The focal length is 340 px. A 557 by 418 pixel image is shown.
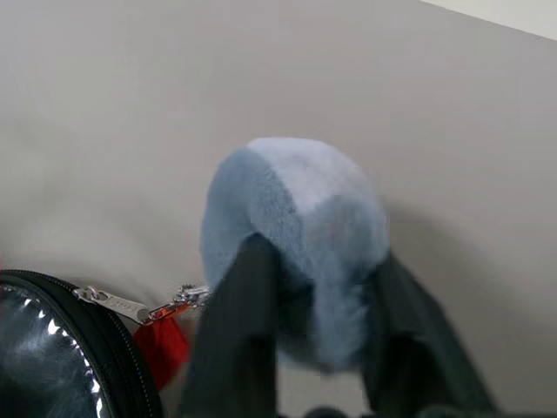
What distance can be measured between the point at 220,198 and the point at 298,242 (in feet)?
0.138

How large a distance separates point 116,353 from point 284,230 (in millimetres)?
101

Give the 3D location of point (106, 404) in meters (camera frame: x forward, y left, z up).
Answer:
(0.122, 0.060, -0.070)

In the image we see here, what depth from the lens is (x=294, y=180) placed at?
7.7 centimetres

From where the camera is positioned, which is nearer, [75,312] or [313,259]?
[313,259]

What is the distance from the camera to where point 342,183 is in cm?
7.9

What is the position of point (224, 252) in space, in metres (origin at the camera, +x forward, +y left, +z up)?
(0.101, 0.014, -0.013)

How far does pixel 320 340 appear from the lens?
0.072 meters

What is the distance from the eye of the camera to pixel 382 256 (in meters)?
0.073

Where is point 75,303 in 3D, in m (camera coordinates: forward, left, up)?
(0.141, 0.082, -0.039)

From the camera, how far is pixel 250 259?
0.228 ft

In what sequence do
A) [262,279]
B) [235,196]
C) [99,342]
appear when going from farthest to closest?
[99,342]
[235,196]
[262,279]

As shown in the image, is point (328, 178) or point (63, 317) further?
point (63, 317)

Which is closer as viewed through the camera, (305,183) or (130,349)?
(305,183)

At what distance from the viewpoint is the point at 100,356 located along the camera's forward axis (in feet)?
0.426

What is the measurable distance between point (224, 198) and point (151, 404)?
0.280 ft

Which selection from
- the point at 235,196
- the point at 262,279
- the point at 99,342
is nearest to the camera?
the point at 262,279

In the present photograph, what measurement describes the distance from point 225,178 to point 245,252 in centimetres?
3.7

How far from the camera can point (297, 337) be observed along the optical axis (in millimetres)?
75

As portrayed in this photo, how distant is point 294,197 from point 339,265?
0.017 meters

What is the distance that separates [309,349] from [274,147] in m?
0.051

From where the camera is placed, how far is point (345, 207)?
71mm

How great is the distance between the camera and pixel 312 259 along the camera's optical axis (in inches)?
2.72
